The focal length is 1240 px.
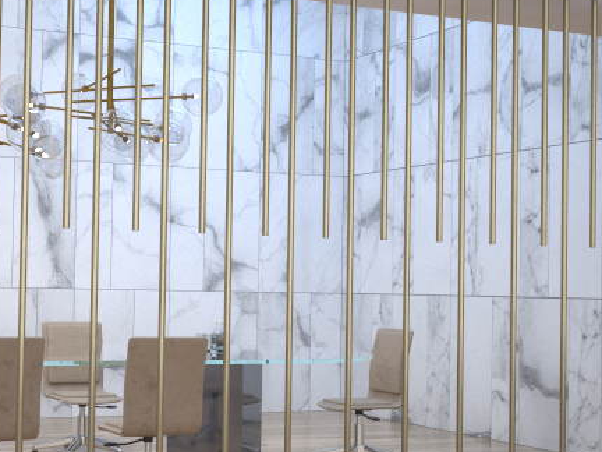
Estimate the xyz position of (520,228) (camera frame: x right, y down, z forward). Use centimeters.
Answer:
(186, 2, 1072)

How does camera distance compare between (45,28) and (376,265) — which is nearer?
(45,28)

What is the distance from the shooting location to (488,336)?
36.3 feet

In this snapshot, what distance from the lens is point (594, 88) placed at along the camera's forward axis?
500cm

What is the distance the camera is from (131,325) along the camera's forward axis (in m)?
12.2

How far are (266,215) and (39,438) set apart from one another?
254 inches

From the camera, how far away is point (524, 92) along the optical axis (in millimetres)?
10752

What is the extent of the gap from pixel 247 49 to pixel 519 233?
12.4 feet

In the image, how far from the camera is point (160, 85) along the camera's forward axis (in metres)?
12.4

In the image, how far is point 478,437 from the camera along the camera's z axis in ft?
36.4

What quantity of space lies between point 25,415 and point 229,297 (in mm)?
2965

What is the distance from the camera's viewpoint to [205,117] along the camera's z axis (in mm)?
4190

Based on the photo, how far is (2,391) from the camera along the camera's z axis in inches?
263

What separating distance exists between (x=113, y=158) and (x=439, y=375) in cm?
380

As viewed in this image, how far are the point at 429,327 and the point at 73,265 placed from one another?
3.49 metres

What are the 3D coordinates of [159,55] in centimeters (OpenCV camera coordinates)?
(-143, -172, 1244)

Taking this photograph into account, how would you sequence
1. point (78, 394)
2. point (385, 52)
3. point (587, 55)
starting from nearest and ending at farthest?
point (385, 52) < point (78, 394) < point (587, 55)

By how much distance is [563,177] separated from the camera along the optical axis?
4.91m

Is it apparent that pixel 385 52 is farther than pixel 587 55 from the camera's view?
No

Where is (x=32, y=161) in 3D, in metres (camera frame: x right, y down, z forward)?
(-1.73, -0.42, 7.86)

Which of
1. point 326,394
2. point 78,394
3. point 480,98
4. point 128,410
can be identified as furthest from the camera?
point 326,394

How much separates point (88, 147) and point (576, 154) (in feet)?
15.4

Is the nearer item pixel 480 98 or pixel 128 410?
pixel 128 410
